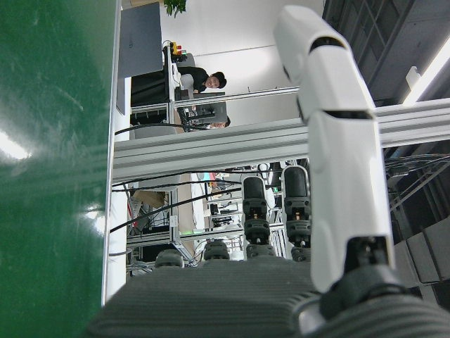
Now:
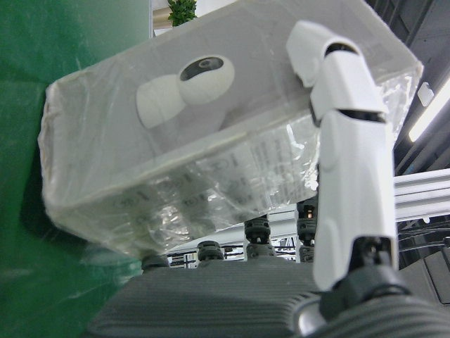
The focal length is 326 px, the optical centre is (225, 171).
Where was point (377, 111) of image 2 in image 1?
moved
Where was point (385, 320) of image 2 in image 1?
on the gripper
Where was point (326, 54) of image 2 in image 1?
moved
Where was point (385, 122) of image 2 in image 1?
moved
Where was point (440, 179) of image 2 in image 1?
[386, 113]
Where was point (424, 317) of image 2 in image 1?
on the gripper
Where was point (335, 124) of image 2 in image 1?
moved
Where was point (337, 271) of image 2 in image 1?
on the gripper
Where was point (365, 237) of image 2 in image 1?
on the gripper
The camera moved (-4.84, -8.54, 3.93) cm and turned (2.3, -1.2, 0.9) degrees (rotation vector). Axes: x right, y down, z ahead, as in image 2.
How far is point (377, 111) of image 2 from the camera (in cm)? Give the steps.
Match in image 1: it moved, so can't triangulate
Depth by eye ≈ 8.7 cm
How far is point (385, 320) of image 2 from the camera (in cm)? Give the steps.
Match in image 1: it moves with the camera, so can't triangulate
Depth by eye ≈ 6.7 cm
